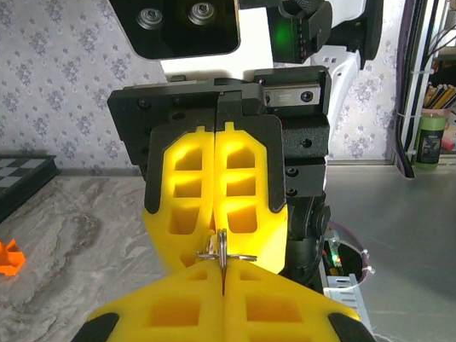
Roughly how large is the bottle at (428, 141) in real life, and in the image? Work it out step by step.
True size ≈ 11.6 cm
Endpoints: (424, 168), (434, 113)
Apparent size = √((434 − 424)² + (168 − 113)²) = 56 px
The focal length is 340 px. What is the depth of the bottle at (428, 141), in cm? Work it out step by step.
Depth = focal length × true size / apparent size = 340 × 11.6 / 56 = 70.4 cm
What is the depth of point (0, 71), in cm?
76.6
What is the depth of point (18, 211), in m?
0.665
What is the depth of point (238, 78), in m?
0.160
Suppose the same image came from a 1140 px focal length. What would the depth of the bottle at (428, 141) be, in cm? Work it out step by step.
Depth = focal length × true size / apparent size = 1140 × 11.6 / 56 = 236.1 cm
